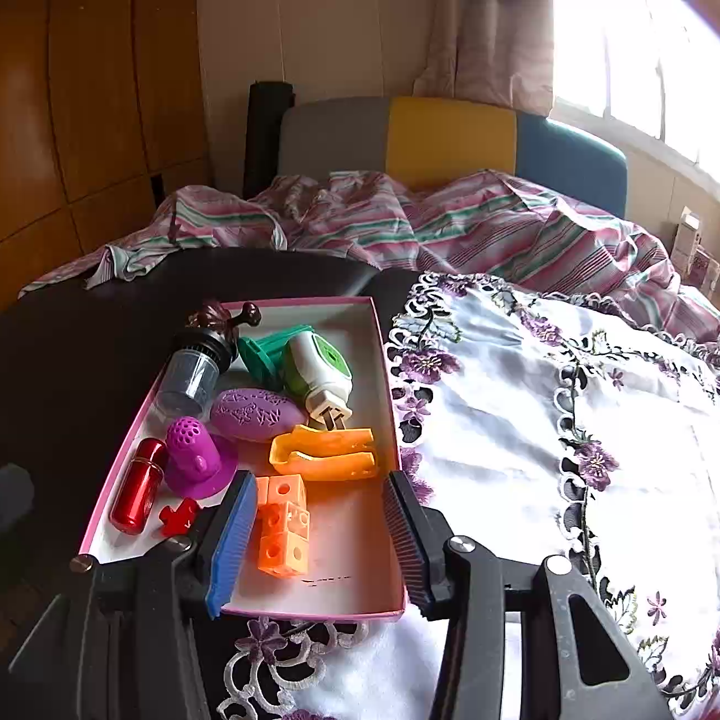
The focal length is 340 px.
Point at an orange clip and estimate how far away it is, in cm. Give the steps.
Location: (324, 452)
Endpoints: (323, 430), (323, 481)
Size in the image = 481 - 430 = 51 px
Physical size ≈ 3.3 cm
Depth = focal length · physical size / size in the image = 340 · 3.3 / 51 = 22.0 cm
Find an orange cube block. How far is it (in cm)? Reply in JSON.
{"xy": [284, 526], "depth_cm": 17.3}
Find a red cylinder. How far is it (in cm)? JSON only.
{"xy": [137, 486], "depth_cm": 19.9}
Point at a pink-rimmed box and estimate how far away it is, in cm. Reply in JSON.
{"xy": [359, 365], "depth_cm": 31.0}
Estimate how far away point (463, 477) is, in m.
0.223
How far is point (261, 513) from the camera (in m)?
0.187
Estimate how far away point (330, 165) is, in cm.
89.8
